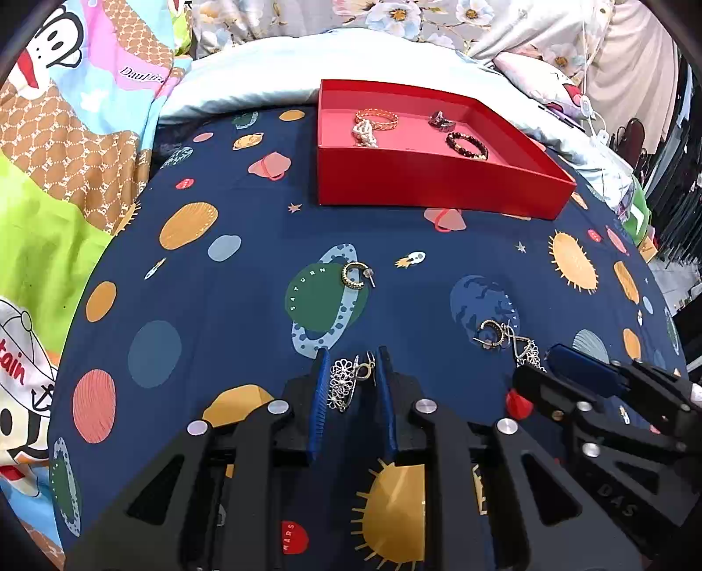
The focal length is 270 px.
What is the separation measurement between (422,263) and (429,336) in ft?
0.169

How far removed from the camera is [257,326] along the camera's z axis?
139 mm

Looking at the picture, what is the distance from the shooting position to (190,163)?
0.241 metres

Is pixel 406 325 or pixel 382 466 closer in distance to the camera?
pixel 382 466

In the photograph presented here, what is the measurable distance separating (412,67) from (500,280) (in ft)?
2.039

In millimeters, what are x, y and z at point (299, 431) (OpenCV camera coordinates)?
(-14, 41, 67)

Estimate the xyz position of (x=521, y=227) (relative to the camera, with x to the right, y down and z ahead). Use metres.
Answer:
(0.153, -0.052, 0.205)

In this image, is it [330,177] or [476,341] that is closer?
[476,341]

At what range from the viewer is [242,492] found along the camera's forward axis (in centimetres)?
4.1

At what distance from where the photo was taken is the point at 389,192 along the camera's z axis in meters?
0.189

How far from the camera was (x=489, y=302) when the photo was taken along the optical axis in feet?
0.522

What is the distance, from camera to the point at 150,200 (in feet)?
0.662

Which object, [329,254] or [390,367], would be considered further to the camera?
[329,254]

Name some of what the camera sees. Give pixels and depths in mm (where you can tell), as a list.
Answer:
- gold chain bracelet [376,119]
- post [356,276]: 163 mm
- dark beaded bracelet [467,146]
- navy planet-print bedspread [246,316]: 142 mm
- bright cartoon-monkey blanket [66,145]
- pale blue quilt [272,75]: 342 mm

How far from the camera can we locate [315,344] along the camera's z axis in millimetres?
136

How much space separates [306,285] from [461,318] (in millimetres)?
95

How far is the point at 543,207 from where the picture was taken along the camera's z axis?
0.668 ft

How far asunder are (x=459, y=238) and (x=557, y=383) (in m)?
0.126
